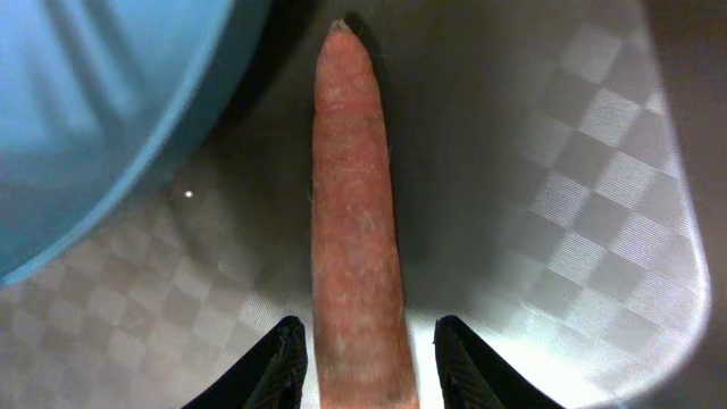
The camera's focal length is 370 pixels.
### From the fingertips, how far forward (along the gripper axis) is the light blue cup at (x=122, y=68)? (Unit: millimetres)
47 millimetres ahead.

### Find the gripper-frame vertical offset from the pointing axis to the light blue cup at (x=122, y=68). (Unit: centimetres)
You'd move 6.1 centimetres up.

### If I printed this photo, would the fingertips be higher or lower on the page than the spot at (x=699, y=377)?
The fingertips are higher in the photo.

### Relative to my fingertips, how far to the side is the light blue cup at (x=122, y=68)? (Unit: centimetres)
About 7.3 centimetres left.

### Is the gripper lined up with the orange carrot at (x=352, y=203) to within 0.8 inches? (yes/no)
No.

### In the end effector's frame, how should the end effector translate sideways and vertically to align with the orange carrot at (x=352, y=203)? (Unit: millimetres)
It's 3 millimetres left and 31 millimetres up in the gripper's frame.

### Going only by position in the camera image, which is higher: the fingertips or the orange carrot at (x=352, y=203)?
The orange carrot at (x=352, y=203) is higher in the camera image.

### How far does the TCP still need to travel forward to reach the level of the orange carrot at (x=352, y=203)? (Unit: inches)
The orange carrot at (x=352, y=203): 0.5 inches.

